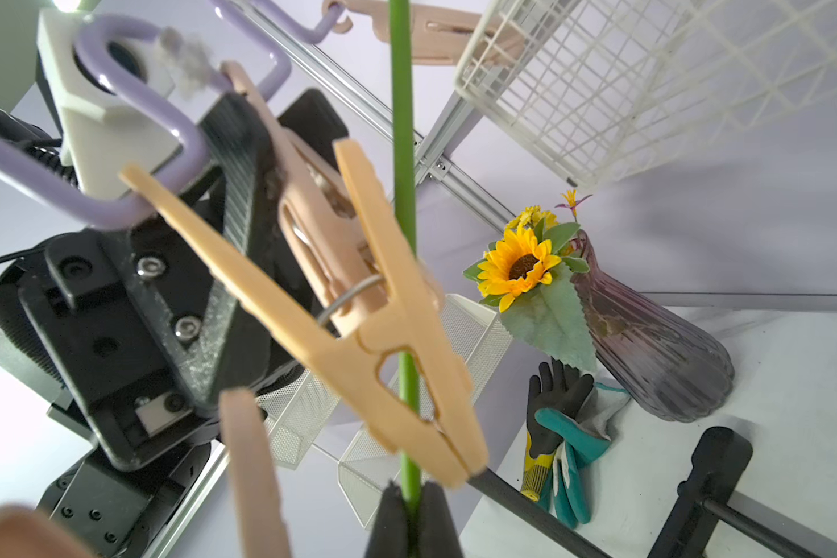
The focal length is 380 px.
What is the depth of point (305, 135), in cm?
9.6
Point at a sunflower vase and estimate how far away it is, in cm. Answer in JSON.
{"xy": [565, 306], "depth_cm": 30.4}
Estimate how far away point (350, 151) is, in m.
0.07
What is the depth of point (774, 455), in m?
0.33
